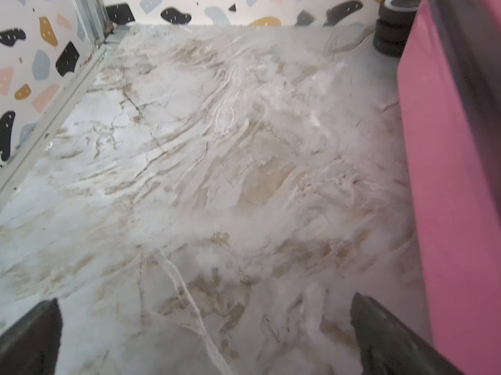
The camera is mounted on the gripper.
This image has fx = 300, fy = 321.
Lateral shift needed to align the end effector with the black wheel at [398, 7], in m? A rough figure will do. 0.20 m right
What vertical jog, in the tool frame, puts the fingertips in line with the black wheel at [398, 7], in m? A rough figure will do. 0.07 m up
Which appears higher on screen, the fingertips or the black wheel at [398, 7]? the black wheel at [398, 7]
